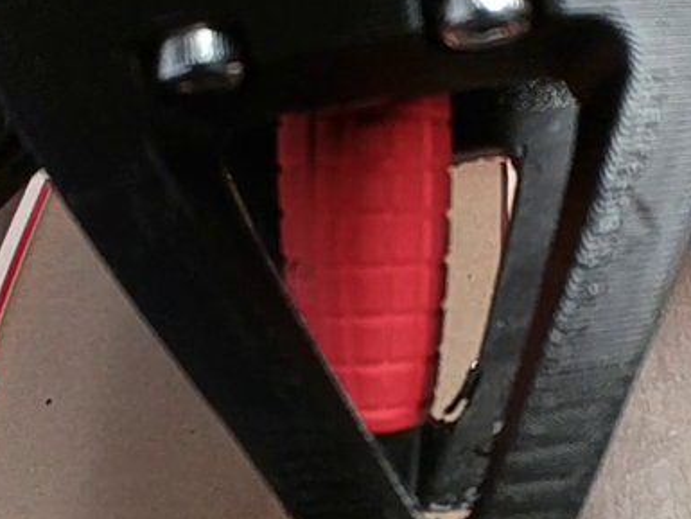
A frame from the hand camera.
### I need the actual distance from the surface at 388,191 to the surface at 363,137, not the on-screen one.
0.7 cm

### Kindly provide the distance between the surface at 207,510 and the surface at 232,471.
2.2 cm

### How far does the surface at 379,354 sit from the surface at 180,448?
23.0 cm

